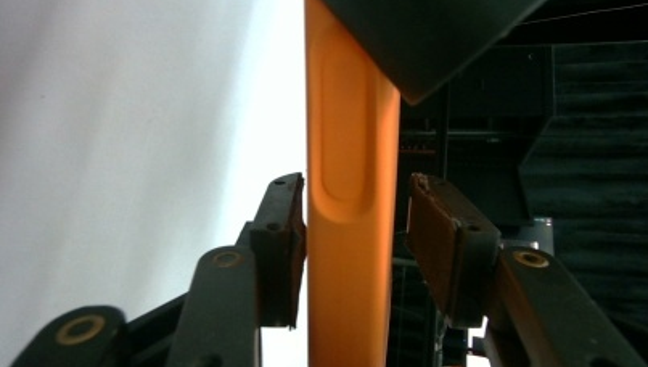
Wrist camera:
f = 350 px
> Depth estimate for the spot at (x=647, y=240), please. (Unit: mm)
2287
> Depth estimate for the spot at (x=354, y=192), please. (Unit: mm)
59
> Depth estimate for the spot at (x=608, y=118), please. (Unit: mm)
2458
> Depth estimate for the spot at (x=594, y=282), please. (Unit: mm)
2282
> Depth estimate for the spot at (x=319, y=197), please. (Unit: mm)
60
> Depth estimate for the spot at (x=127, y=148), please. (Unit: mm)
135
